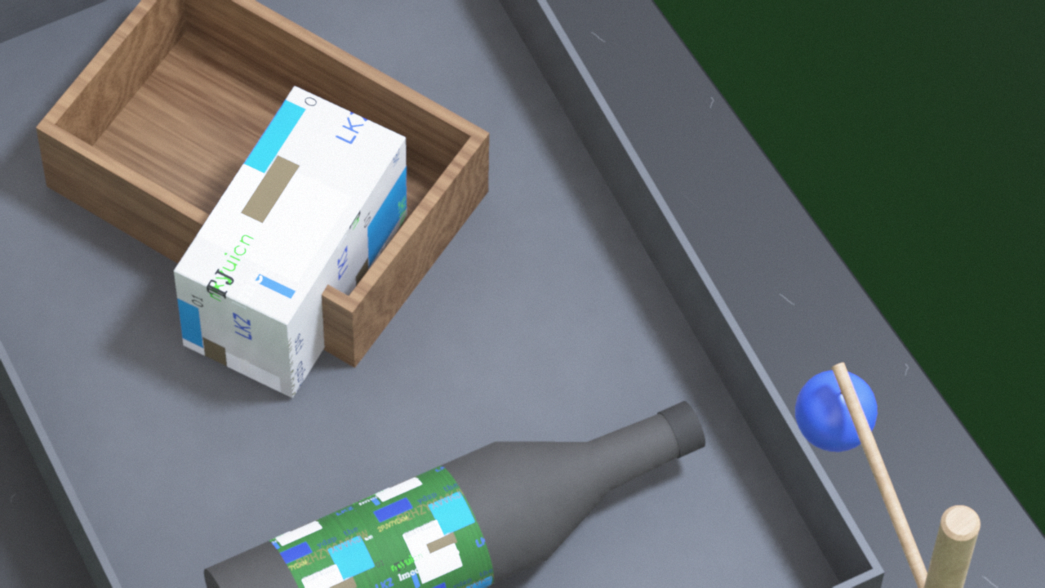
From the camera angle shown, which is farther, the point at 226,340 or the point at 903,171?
the point at 903,171

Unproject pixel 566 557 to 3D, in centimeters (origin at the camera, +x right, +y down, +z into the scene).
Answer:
(2.6, 15.6, 231.7)

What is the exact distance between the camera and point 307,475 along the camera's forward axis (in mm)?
2340

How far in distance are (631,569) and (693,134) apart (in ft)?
1.002

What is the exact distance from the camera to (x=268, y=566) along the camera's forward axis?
223.0cm

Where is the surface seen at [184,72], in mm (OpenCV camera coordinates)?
(-213, -140, 2471)

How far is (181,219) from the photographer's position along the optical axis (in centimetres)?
235.1

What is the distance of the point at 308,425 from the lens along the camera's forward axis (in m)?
2.356

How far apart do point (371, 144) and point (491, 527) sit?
252 millimetres

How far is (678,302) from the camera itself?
2396 mm

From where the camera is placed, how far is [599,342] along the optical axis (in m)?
2.386

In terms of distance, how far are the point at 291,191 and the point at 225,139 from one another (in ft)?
0.462

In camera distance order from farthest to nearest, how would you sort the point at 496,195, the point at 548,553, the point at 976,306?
the point at 976,306, the point at 496,195, the point at 548,553

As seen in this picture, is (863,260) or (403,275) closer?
(403,275)

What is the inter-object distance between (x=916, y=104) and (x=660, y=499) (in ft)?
1.820

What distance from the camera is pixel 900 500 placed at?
234.2cm

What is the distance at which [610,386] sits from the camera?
2.372m
